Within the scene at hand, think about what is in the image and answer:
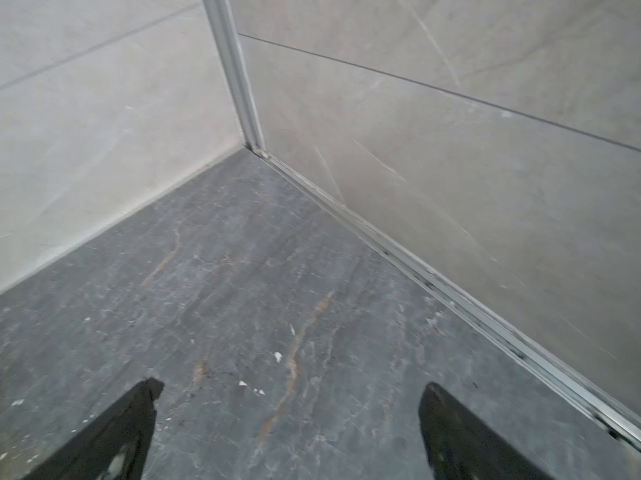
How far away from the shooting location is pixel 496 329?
32.7cm

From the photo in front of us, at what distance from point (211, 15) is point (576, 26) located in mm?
475

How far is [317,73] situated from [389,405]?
38.2 centimetres

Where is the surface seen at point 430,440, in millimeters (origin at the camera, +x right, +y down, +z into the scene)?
(35, 60, 91)

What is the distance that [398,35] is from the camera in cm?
26.7

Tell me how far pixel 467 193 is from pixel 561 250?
0.091 m

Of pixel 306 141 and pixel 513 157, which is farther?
pixel 306 141

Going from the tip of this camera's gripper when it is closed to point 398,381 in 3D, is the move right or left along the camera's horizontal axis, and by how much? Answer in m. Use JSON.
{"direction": "right", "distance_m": 0.089}

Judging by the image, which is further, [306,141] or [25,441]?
[306,141]

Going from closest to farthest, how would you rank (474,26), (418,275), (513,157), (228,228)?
(474,26) → (513,157) → (418,275) → (228,228)

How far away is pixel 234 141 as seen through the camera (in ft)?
1.907

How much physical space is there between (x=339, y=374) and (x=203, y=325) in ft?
0.582

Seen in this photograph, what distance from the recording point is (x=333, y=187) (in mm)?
481

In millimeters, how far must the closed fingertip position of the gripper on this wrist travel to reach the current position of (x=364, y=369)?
222

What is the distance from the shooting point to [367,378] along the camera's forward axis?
28.9 cm

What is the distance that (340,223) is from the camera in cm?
41.1

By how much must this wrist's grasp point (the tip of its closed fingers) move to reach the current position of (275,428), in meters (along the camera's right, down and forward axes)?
(-0.034, 0.126, 0.172)

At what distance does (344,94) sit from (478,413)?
357 mm

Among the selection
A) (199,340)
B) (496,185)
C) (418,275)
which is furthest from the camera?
(418,275)

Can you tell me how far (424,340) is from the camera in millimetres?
308

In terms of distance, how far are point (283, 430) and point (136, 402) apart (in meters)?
0.229

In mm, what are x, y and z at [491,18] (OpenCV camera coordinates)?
(126, -155, 215)

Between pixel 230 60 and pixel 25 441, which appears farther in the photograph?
pixel 230 60

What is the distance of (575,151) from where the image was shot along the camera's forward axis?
8.84 inches

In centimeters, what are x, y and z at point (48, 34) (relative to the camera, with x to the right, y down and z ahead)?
(-35.7, -25.4, 31.5)

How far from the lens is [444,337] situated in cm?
30.9

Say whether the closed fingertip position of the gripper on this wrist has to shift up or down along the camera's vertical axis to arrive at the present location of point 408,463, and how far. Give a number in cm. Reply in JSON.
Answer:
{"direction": "down", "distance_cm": 13.5}
